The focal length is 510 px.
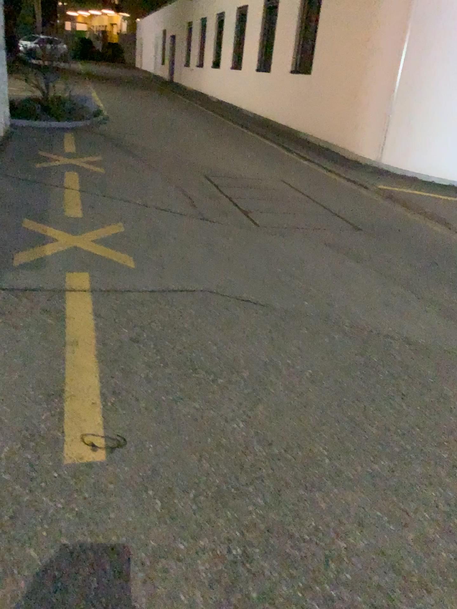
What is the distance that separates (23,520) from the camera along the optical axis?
5.31ft

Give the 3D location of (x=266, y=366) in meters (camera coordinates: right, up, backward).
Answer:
(0.21, -0.36, -2.67)

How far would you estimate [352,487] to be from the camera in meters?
1.94

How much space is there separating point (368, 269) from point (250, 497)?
2.87m

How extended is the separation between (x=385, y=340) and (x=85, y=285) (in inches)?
75.6

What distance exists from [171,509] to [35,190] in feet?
13.2

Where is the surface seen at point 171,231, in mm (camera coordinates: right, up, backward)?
(-491, 586, -4422)

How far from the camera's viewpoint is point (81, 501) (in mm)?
1708

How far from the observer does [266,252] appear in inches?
169

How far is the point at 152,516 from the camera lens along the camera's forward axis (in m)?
1.69

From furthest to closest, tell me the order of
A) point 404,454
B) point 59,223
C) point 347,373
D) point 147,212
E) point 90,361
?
point 147,212 → point 59,223 → point 347,373 → point 90,361 → point 404,454

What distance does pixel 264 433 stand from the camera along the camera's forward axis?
217 centimetres

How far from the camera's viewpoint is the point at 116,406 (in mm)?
2195

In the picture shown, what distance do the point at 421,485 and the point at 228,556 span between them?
872 mm

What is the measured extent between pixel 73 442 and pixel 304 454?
0.92 meters

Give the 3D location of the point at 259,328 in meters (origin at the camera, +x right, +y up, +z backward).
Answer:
(0.19, -0.18, -3.05)

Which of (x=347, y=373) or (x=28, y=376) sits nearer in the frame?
(x=28, y=376)

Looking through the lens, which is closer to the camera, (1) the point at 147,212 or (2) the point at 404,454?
(2) the point at 404,454

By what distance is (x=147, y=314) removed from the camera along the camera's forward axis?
3.01m

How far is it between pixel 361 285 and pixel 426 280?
700 mm

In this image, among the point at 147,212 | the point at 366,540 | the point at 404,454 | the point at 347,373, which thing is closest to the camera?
the point at 366,540

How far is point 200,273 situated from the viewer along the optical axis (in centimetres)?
367

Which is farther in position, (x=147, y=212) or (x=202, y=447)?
(x=147, y=212)
